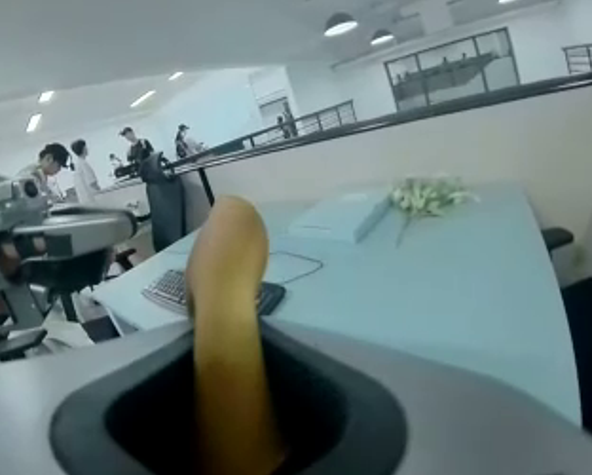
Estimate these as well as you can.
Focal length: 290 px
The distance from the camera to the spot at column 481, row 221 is 0.69 m.
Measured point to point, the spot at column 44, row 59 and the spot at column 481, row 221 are 3.44 m apart.
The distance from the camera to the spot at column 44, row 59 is 1.72 m.
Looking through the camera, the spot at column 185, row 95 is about 5.87 m away.
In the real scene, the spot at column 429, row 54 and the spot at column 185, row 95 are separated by 5.91 m, point to point.
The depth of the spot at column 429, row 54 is 5.60 m.
